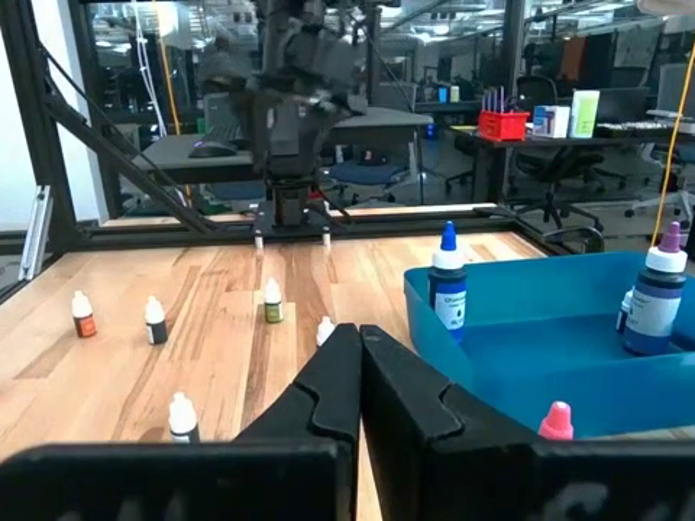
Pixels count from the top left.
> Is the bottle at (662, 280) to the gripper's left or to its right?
Relative to my fingers, the bottle at (662, 280) is on my right.
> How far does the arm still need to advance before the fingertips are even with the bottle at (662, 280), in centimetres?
Looking down the gripper's axis, the fingertips are behind the bottle at (662, 280) by 26.9cm.
